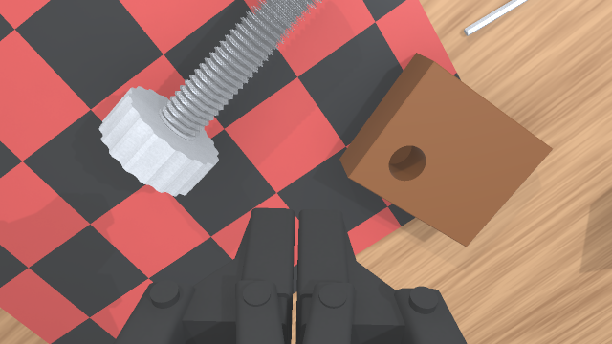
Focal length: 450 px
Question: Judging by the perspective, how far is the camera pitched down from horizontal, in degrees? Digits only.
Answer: 66

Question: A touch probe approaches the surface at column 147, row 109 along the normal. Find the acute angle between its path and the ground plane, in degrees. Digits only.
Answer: 0

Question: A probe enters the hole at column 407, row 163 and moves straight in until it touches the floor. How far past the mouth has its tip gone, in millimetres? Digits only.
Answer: 21

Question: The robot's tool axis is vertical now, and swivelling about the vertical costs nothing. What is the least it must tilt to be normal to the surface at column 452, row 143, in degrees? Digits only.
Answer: 0

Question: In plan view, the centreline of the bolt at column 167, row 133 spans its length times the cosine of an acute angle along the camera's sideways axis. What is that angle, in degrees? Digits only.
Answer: 45

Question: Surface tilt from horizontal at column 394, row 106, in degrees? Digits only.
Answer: 89

